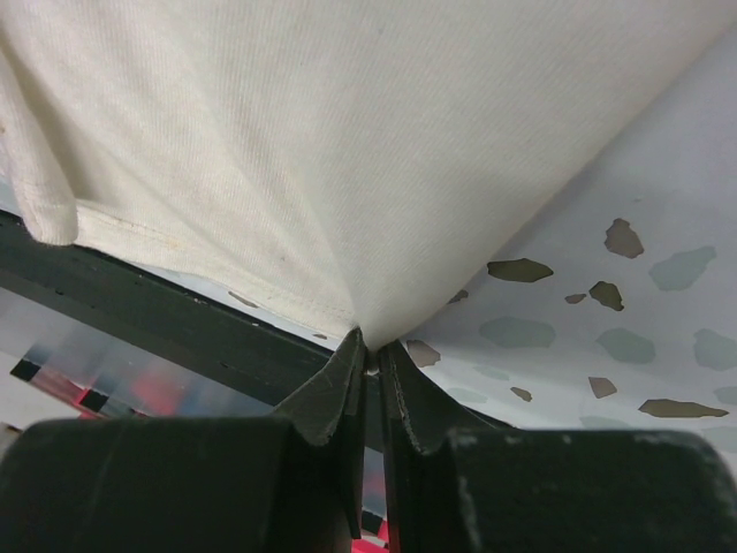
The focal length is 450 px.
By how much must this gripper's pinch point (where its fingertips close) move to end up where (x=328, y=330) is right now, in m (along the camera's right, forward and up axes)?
(-0.016, 0.009, 0.002)

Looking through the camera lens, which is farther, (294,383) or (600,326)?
(294,383)

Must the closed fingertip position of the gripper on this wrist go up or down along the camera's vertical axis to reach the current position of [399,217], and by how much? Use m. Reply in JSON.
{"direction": "up", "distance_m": 0.031}

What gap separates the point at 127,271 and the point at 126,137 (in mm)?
101

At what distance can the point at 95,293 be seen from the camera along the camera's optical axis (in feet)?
0.746

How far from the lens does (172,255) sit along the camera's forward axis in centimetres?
14.6

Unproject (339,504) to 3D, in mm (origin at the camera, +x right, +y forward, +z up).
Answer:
(-5, 57, -28)

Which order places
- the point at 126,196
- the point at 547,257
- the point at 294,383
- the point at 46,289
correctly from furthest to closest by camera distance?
the point at 46,289 > the point at 294,383 > the point at 126,196 > the point at 547,257

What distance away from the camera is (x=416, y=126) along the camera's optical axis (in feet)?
0.240

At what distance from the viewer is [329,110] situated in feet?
0.252

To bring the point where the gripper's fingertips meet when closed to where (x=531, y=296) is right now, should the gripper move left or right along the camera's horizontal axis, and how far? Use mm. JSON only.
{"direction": "right", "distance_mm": 37}

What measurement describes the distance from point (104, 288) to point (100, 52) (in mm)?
160

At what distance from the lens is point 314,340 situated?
0.179 meters

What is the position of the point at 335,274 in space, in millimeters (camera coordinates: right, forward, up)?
(-11, 123, 2)

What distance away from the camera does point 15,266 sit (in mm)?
238

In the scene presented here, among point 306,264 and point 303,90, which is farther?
point 306,264

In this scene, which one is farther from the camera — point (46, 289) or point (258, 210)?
point (46, 289)

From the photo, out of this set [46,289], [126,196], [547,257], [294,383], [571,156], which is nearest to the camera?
[571,156]

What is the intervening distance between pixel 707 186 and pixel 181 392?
0.372 metres

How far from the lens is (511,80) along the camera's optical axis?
0.201ft

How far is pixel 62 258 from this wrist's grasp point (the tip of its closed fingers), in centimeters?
15.3

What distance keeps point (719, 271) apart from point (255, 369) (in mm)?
199

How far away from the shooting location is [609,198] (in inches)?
2.96

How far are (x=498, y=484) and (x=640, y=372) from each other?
10.3cm

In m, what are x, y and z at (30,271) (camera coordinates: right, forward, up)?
(-0.182, 0.234, 0.006)

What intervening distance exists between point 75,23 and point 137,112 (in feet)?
0.059

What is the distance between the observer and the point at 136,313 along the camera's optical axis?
230 mm
